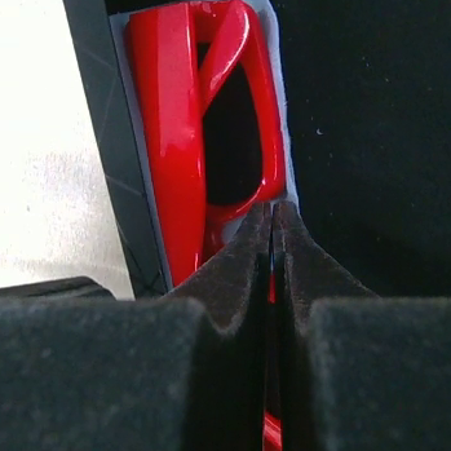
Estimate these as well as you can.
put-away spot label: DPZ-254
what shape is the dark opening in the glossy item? it's a rounded, roughly teardrop-like shape that narrows toward the top.
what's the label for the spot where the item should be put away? the put-away spot label is DPZ-254.
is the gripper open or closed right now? closed or almost closed
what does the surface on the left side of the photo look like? it's a pale, whitish surface that looks bright and slightly shiny.
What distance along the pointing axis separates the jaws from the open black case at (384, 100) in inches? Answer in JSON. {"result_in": 0.6}
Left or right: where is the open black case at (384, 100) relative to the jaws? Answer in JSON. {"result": "right"}
